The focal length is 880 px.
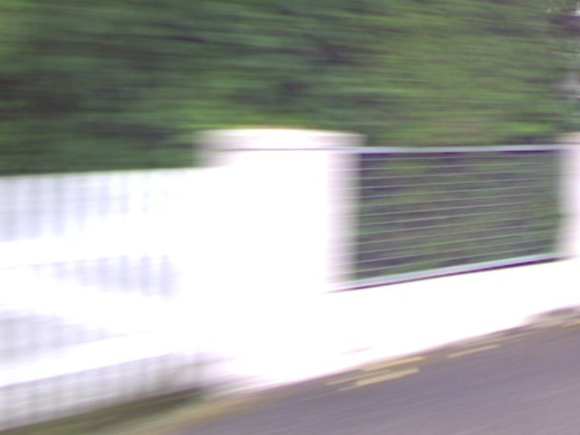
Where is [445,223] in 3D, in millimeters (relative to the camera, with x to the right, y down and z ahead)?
(937, 44, 5303)

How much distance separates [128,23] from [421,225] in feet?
7.15

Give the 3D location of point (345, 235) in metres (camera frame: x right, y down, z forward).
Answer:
(0.32, 0.10, 5.08)

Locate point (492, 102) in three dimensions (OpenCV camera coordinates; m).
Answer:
(1.23, -0.68, 5.28)

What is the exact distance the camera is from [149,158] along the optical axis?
200 inches

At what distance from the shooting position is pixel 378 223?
5126mm

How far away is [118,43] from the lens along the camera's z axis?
4.89 m

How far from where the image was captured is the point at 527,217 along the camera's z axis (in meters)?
5.73

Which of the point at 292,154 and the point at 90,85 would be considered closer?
the point at 292,154

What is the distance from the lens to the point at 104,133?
540 centimetres

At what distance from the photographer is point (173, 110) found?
4582mm

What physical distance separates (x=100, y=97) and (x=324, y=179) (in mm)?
1345

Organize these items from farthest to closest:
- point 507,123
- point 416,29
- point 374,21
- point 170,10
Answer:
point 507,123 → point 416,29 → point 374,21 → point 170,10

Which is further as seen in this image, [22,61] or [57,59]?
[22,61]

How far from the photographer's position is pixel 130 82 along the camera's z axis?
16.2 feet

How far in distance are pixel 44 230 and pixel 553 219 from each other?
322 cm

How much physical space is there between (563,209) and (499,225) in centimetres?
59

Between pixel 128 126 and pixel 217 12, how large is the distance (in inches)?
44.1

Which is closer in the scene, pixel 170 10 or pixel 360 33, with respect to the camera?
pixel 170 10

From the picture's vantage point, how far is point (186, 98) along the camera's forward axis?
4560 mm

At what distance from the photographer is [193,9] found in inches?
174

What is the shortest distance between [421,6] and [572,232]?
2.04 metres

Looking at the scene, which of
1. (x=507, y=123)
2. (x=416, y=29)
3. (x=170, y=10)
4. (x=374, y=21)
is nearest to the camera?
(x=170, y=10)
